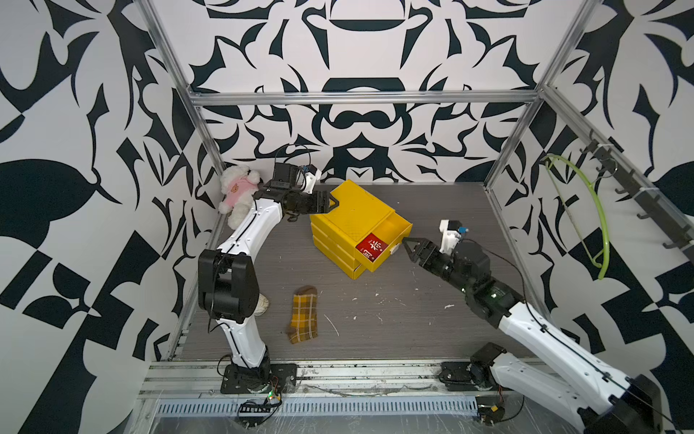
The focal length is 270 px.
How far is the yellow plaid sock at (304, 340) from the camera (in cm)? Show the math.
True span ≈ 7.7 cm
Edge pixels: (292, 344), (317, 335)
Span in pixels = √((317 - 292)² + (344 - 335)²) = 27 px
Depth = focal length · true span / span in pixels = 270 · 7.7 / 27 = 77.0 cm
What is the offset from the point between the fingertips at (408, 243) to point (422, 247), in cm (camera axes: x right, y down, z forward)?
1.2, -0.1, -9.5
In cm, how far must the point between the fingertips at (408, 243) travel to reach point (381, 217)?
12.2
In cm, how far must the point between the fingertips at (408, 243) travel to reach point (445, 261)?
13.1
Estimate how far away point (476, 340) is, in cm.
81.4
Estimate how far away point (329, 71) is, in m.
0.892
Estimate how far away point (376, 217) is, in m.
0.837
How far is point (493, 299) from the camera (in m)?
0.550
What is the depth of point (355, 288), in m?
0.927
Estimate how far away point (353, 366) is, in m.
0.787
